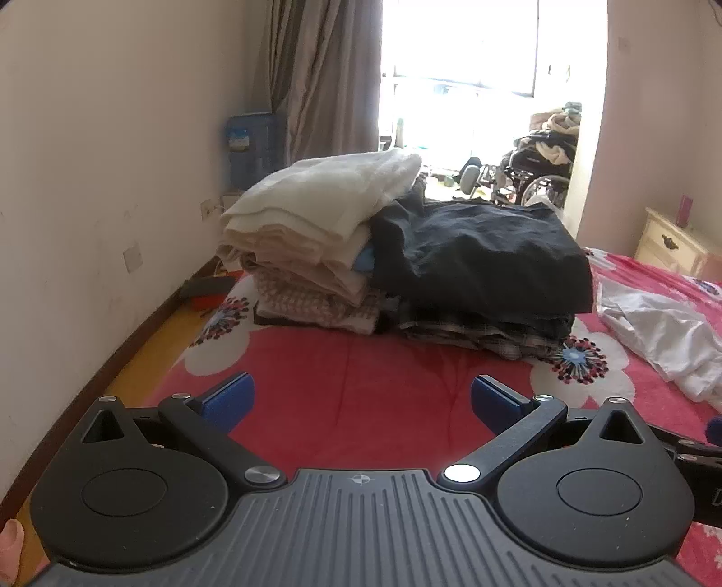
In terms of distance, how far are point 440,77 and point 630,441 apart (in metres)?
3.40

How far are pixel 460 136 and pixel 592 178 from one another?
69.29 inches

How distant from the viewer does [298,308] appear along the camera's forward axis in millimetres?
480

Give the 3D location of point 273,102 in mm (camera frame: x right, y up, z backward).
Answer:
(-454, 986, -1468)

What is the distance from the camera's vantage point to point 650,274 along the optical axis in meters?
0.72

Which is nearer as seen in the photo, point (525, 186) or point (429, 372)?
point (429, 372)

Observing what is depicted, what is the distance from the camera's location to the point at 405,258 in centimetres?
40.2

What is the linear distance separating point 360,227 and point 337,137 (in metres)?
1.34

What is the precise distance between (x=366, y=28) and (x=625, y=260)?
1455 millimetres

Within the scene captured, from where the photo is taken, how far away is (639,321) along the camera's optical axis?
1.642 ft

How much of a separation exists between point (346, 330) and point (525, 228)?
30.9 cm

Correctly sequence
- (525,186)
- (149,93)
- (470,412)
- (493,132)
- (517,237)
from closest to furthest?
(470,412), (517,237), (149,93), (525,186), (493,132)

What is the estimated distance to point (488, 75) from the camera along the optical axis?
2.55 metres

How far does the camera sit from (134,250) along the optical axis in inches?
40.48

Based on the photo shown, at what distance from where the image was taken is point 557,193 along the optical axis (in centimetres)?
187.3

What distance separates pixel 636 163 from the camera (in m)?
1.28

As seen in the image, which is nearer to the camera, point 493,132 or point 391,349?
point 391,349

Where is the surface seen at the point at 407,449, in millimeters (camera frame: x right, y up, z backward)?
(46, -161, -330)

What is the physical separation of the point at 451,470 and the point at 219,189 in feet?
5.60

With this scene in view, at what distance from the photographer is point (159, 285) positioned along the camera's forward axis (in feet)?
3.94

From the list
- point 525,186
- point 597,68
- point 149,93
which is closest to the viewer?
point 149,93

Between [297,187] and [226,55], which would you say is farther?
[226,55]

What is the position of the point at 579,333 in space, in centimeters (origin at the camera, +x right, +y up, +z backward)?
(38.2, -6.4, -50.8)
